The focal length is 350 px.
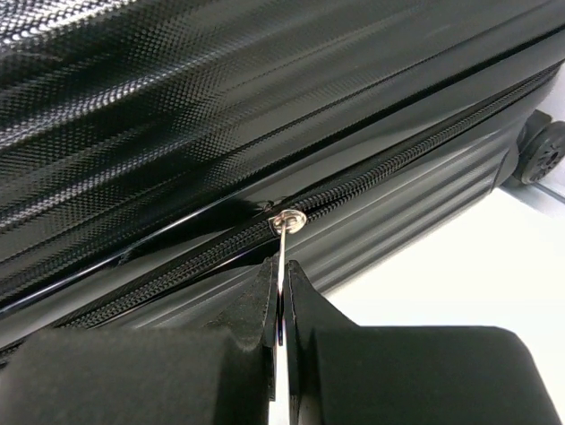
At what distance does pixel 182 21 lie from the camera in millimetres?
84

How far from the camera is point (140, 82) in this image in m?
0.09

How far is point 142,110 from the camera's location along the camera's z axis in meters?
0.09

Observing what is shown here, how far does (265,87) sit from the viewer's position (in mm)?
104

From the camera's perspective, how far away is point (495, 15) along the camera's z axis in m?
0.13

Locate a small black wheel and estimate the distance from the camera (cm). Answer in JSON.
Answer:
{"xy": [549, 151], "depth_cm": 27.7}

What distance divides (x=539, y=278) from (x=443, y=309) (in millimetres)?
66

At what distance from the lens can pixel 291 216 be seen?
14.1 cm

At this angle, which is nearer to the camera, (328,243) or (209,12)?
(209,12)

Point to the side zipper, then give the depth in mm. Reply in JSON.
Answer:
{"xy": [398, 164], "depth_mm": 159}

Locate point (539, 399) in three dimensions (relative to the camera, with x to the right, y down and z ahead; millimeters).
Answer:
(22, 16, 29)

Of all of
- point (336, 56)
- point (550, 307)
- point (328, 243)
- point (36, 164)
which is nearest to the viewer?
point (36, 164)

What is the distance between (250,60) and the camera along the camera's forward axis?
9.7 centimetres

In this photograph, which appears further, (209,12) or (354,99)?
(354,99)

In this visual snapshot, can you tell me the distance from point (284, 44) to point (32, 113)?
6.5 cm

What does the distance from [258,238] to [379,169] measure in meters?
0.06

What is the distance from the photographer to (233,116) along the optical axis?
105mm

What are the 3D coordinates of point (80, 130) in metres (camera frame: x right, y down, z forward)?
(-0.049, -0.020, 0.086)
